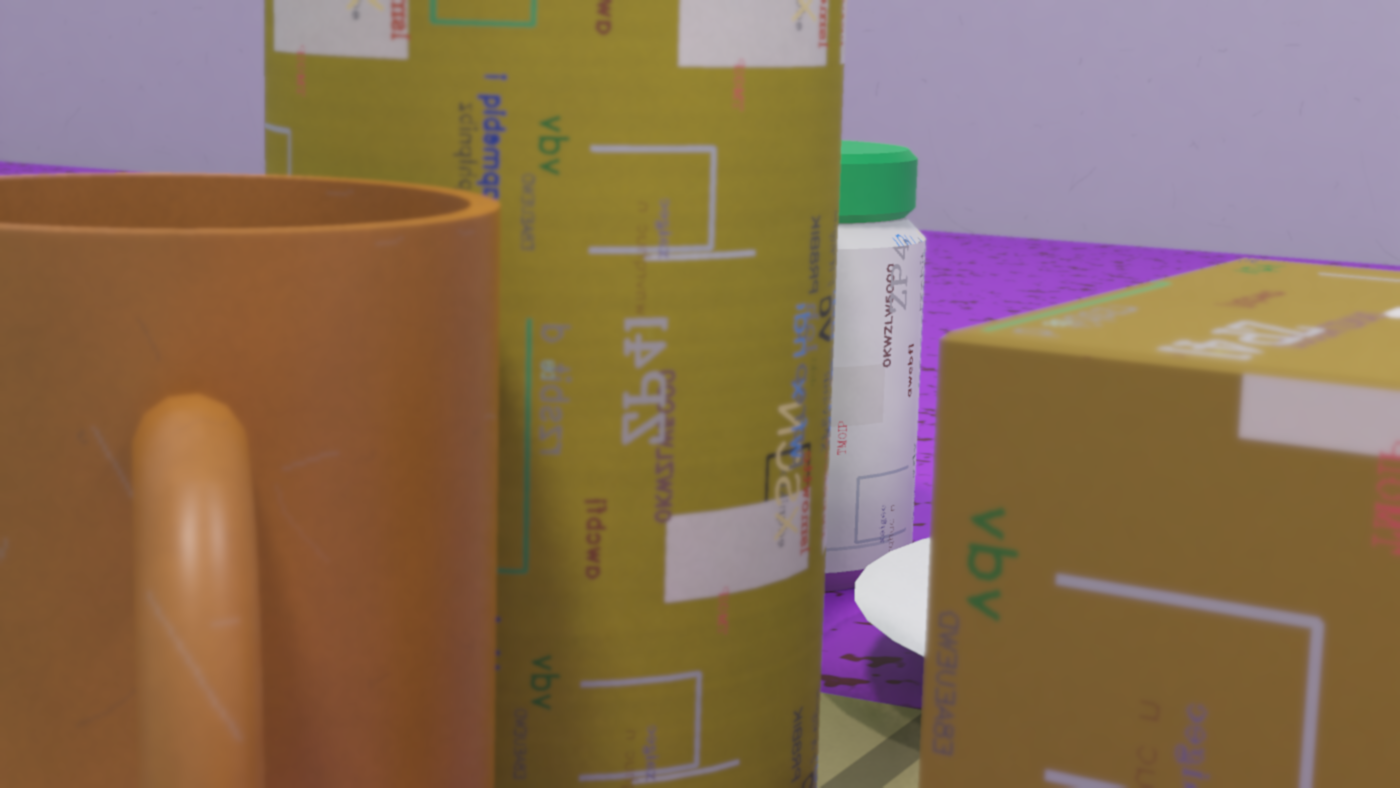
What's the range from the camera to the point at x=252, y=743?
7.1in
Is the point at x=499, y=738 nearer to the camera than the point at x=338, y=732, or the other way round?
the point at x=338, y=732
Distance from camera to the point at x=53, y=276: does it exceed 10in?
no
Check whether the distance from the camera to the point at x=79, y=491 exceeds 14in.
no
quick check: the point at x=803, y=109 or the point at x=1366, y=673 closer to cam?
the point at x=1366, y=673
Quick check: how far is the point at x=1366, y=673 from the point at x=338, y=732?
3.8in
